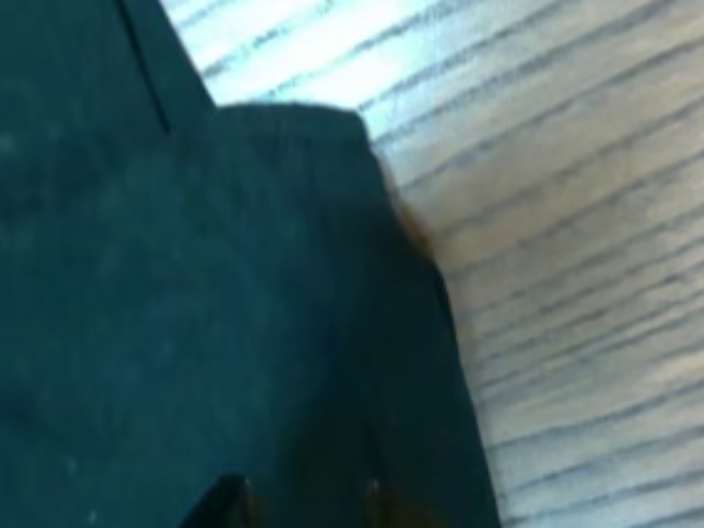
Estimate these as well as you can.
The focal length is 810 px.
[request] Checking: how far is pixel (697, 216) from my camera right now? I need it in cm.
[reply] 16.7 cm.
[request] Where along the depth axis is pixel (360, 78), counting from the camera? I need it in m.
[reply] 0.166 m.
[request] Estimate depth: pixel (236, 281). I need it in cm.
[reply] 17.4 cm.
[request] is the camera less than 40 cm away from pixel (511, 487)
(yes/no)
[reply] Yes.
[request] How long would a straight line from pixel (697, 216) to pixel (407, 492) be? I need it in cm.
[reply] 8.4 cm.
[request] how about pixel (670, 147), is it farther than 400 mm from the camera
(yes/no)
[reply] No.
